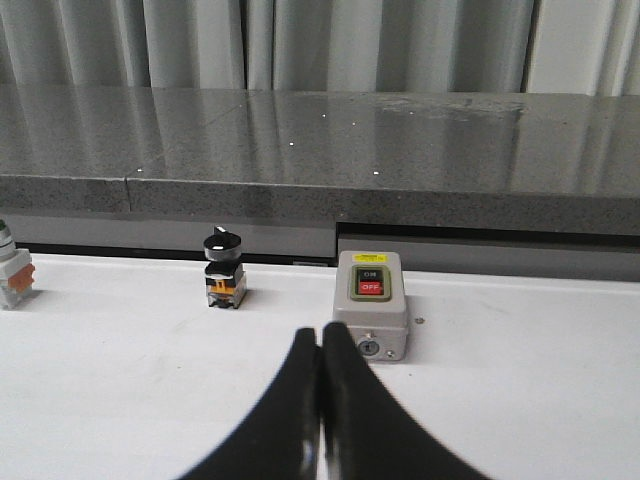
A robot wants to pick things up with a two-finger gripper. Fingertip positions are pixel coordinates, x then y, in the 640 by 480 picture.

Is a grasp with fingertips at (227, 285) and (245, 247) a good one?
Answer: Yes

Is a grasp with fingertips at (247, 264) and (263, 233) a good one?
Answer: No

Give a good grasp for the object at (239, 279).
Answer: [[195, 263], [252, 265]]

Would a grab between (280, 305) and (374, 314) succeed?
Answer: No

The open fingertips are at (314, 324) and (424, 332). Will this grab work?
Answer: Yes

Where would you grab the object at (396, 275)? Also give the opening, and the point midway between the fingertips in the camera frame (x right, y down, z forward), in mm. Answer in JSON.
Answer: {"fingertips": [[323, 305], [414, 308]], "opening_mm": 79, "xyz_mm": [45, 68, 429]}

